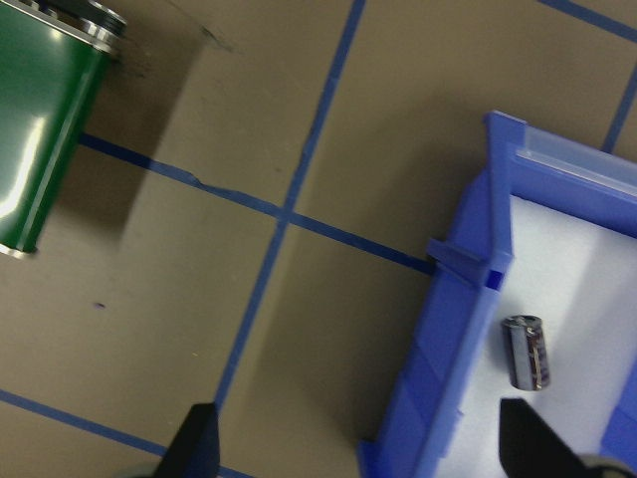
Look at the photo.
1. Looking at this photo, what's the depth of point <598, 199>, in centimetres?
Approximately 33.9 cm.
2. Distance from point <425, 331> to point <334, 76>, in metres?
0.223 m
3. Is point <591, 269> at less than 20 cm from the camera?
no
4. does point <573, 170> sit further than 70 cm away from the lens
no
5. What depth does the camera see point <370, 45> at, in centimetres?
I'd estimate 37.8 cm.
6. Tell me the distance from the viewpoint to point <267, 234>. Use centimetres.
39.6 cm or so.
